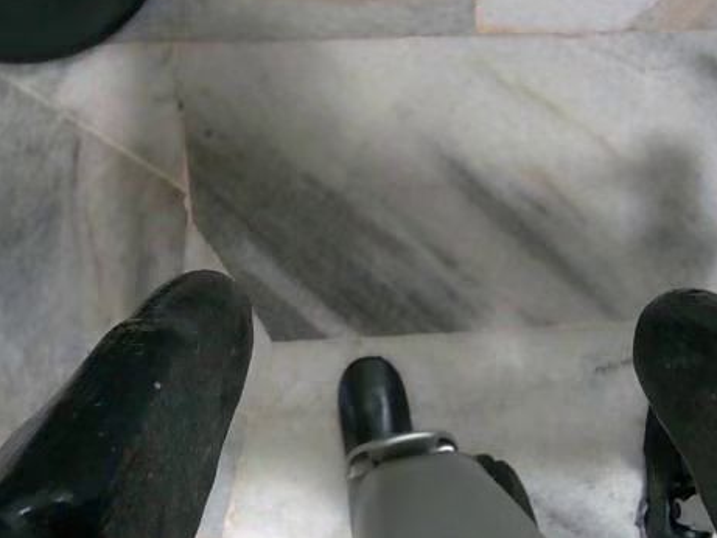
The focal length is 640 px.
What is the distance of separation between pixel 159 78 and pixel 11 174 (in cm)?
17.8

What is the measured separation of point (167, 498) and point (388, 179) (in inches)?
23.60

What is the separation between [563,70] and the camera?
25.95 inches

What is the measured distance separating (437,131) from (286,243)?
0.196 metres

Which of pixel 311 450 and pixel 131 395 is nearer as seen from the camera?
pixel 131 395

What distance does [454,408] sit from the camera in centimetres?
64.5

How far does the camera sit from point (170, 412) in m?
0.069

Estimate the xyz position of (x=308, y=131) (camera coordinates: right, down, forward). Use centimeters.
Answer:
(-5.1, -14.3, 65.8)

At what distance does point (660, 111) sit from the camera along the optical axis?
0.658 metres

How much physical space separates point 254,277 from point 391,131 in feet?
0.678

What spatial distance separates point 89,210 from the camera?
66.0 cm

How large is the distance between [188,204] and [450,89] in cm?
29.6

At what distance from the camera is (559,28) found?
66.1 centimetres

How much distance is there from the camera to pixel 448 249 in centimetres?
65.3

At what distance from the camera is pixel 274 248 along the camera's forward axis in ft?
2.150

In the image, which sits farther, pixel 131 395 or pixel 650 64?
pixel 650 64

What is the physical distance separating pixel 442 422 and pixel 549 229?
0.229 meters

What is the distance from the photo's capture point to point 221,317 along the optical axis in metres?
0.088

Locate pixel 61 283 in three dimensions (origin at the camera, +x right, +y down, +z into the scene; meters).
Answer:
(-0.299, 0.014, 0.658)

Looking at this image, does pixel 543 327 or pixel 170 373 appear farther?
pixel 543 327

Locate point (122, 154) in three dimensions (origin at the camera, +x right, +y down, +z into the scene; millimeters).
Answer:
(-241, -118, 661)
